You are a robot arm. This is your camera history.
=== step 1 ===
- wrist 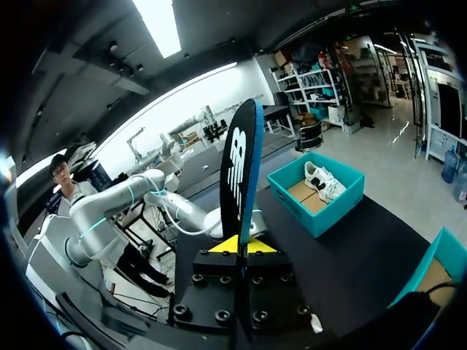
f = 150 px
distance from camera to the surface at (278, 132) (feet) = 13.3
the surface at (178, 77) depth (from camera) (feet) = 11.6
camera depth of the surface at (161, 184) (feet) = 2.1
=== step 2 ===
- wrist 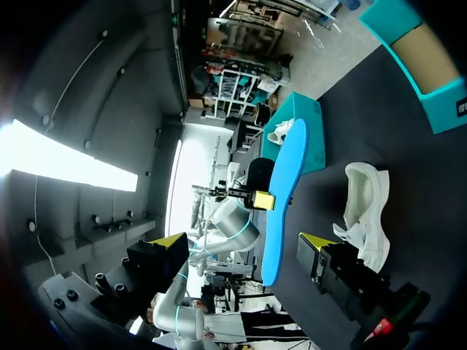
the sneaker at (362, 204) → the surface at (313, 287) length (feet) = 1.2
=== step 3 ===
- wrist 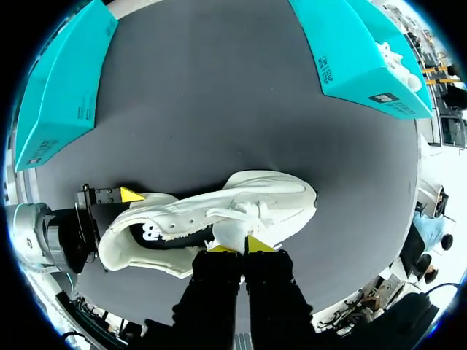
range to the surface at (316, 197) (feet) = 0.6
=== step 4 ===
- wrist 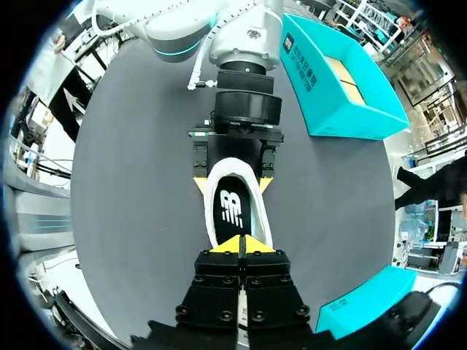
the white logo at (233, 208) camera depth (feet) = 0.7
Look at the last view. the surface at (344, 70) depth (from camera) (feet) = 1.2
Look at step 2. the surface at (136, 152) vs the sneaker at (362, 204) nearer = sneaker at (362, 204)
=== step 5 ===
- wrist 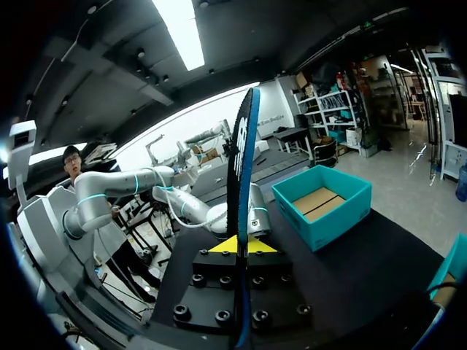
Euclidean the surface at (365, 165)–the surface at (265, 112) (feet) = 10.8
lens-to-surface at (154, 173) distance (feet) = 2.0
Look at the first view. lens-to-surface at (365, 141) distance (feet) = 6.9
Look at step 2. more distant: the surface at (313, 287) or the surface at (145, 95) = surface at (145, 95)
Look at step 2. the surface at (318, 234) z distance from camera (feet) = 1.6
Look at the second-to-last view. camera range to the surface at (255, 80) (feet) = 0.5
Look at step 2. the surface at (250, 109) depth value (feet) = 14.3
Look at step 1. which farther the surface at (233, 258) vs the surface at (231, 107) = surface at (231, 107)
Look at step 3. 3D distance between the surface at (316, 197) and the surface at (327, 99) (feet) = 0.6
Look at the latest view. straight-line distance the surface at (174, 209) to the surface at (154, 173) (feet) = 0.6
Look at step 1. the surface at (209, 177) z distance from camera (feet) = 4.8
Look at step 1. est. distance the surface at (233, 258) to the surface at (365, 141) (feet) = 10.1
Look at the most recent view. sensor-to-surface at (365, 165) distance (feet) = 7.1
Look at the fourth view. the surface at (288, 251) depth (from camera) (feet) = 0.8
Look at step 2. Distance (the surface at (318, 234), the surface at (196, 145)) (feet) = 15.9
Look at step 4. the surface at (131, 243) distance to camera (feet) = 0.8
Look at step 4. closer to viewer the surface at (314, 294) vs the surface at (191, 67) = surface at (314, 294)
